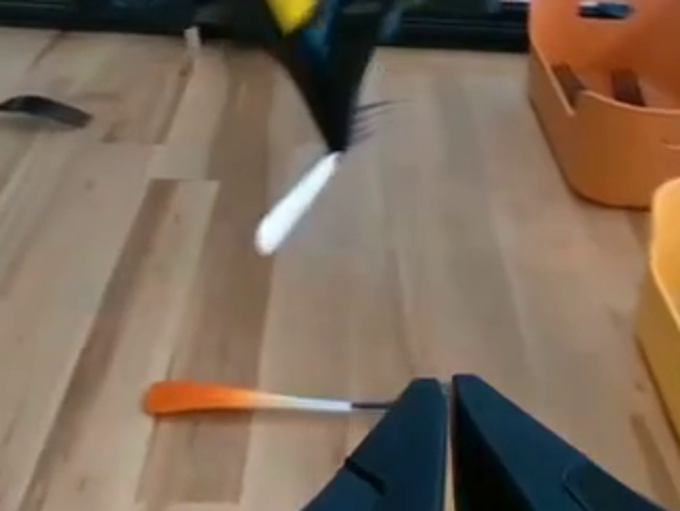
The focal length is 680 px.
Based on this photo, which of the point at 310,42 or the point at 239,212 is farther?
the point at 239,212

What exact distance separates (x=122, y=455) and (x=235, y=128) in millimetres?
276

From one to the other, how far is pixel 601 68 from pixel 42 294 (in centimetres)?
45.9

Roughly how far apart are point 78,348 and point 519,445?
303mm

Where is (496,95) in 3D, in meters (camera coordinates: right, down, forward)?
(0.129, -0.131, 0.554)

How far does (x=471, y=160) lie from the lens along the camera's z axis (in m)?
0.480

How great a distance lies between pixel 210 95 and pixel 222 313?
0.240 m

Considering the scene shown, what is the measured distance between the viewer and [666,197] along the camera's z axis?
1.041 feet

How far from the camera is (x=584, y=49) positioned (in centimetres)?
54.9

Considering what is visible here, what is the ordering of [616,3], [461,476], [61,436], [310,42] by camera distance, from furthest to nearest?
[616,3] → [310,42] → [61,436] → [461,476]

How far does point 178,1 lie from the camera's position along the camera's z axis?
0.624 m

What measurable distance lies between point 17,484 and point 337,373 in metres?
0.146

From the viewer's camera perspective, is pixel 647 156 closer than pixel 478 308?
No

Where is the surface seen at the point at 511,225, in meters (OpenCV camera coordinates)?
(0.109, -0.019, 0.424)

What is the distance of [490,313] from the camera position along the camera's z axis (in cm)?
36.5

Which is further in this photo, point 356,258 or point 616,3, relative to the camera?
point 616,3

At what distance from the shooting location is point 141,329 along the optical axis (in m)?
0.349

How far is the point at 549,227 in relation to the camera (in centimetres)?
42.5

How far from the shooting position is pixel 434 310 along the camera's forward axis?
0.365 meters

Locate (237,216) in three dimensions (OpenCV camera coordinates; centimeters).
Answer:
(-6.2, -2.4, 42.3)

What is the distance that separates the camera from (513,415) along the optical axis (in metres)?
0.085

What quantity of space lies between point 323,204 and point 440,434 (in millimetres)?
361

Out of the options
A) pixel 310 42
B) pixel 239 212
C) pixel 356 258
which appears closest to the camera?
pixel 310 42
